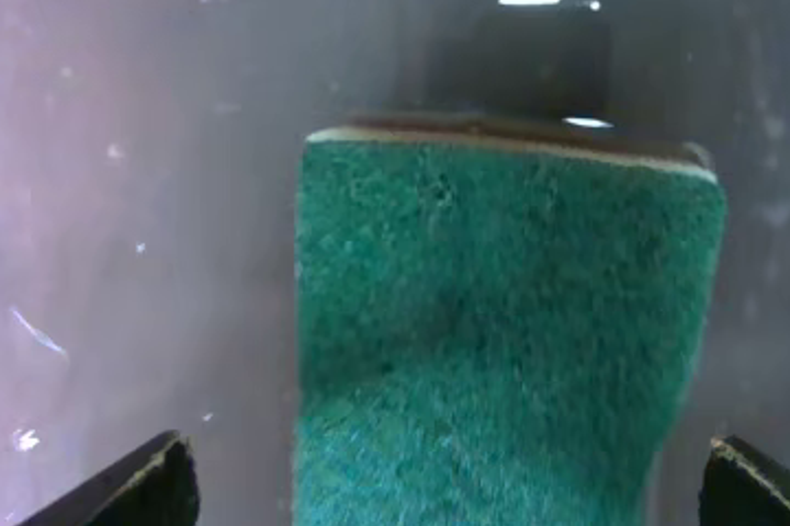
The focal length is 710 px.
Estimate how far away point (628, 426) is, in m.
0.09
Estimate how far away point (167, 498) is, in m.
0.09
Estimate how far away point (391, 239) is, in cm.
9.2
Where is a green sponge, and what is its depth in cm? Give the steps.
Position in the image: (508, 255)
Endpoints: (298, 367), (689, 374)
Size in the image = √((689 - 298)² + (374 - 367)²) = 391 px
Actual size ≈ 5.2 cm
Distance = focal length × actual size / size in the image = 710 × 5.2 / 391 = 9.4 cm
